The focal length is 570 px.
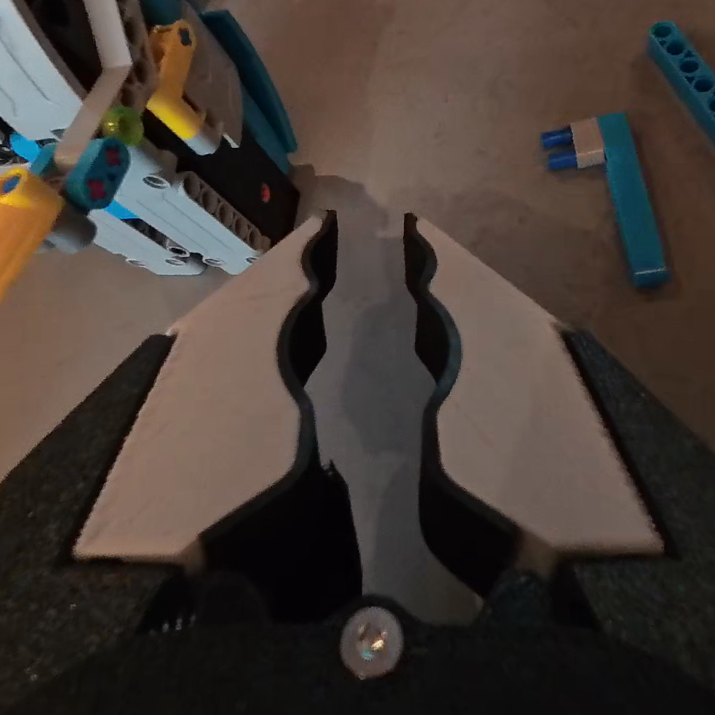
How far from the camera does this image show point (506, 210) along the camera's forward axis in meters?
0.169

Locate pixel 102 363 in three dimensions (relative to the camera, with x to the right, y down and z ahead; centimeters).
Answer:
(-9.1, 0.0, 20.9)

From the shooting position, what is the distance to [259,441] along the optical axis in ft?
0.257

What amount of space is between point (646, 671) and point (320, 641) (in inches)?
1.13

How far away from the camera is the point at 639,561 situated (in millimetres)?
66

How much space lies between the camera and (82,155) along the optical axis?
0.104 metres

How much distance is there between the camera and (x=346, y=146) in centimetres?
19.7

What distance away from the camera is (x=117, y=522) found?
7.0cm

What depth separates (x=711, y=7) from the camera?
0.160 meters

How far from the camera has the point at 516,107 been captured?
6.94 inches

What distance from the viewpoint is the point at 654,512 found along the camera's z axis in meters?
0.069

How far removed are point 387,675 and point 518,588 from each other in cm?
1.6

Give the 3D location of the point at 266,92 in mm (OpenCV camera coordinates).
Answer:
(-29, -86, 174)

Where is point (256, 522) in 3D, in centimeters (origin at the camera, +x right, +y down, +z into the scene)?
(-1.2, 1.8, 7.0)
